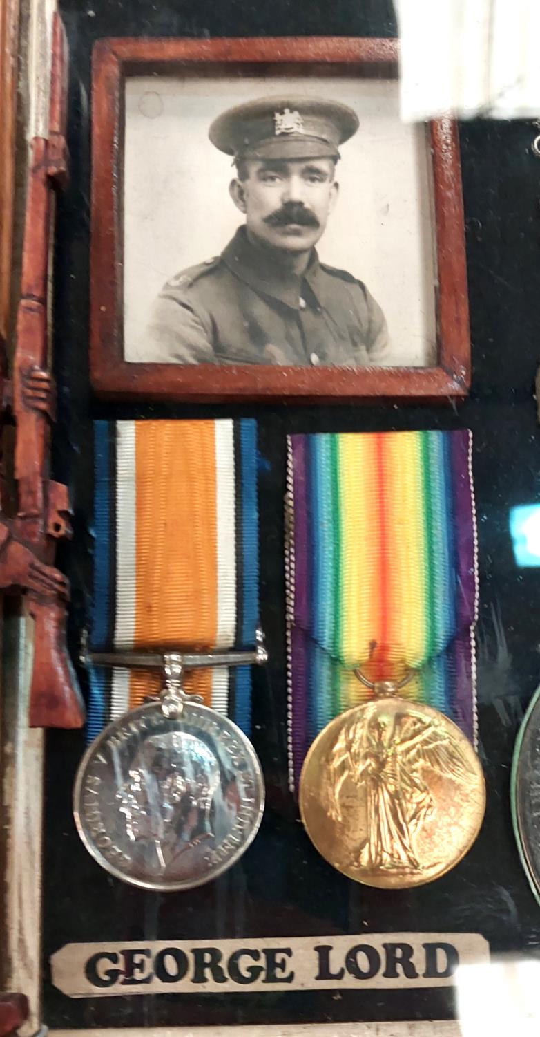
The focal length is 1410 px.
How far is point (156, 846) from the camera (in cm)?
26.4
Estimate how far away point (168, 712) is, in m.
0.268
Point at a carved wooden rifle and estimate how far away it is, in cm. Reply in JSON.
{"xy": [36, 435], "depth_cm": 26.3}
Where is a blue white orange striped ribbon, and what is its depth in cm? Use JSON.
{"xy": [175, 557], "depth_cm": 27.4}
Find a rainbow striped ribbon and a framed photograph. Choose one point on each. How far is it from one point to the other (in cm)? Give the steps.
Rainbow striped ribbon: pixel (380, 574), depth ≈ 27.7 cm
Framed photograph: pixel (272, 227), depth ≈ 29.2 cm
Difference across the image ≈ 7.4 cm
Depth difference = 29.2 - 27.7 = 1.5 cm
Distance = √(difference across the image² + depth difference²) = √(7.4² + 1.5²) = 7.6 cm
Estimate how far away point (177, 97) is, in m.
0.293
